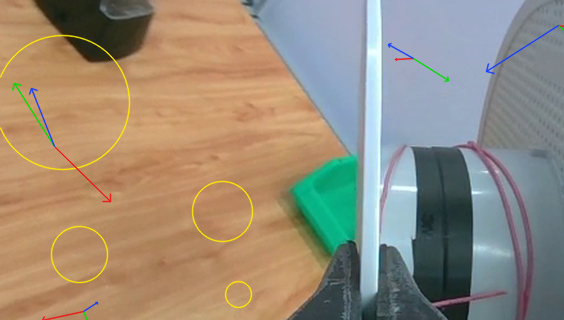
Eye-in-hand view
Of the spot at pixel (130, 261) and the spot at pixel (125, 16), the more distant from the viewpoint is the spot at pixel (125, 16).
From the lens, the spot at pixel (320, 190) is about 78.6 centimeters away.
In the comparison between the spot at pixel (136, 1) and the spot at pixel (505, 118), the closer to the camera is the spot at pixel (505, 118).
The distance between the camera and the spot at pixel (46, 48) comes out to 68.6 centimeters.
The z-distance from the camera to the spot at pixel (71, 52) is 70.5 centimeters.
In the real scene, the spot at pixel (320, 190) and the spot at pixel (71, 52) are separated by 35.1 centimeters, point to point.
